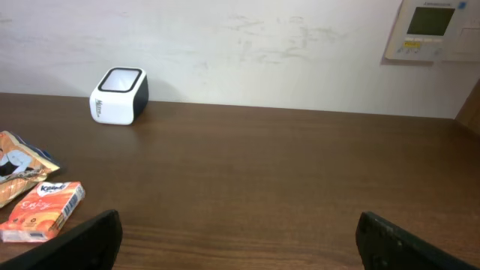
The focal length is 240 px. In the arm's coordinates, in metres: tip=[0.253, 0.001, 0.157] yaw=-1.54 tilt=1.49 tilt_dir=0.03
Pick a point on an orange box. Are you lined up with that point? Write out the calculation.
Orange box: pixel (42, 211)
Where the gripper would land if it went straight down: below the picture
Offset right in the picture ≈ -0.213 m
Offset up in the picture ≈ 0.125 m
Picture right, in the arm's axes = (cos(yaw), sin(yaw)) = (cos(-1.54), sin(-1.54)) = (0.031, -1.000)
Picture up, in the arm's axes = (-sin(yaw), cos(yaw)) = (1.000, 0.031)
Move = offset right × picture right + offset up × picture up = -0.213 × (0.031, -1.000) + 0.125 × (1.000, 0.031) = (0.118, 0.217) m
New position = tip + move = (0.253, 0.001) + (0.118, 0.217) = (0.371, 0.218) m
Length of the move = √(0.118² + 0.217²) = 0.247 m
Lined up (within 0.02 m)? 0.247 ≥ 0.02, so no
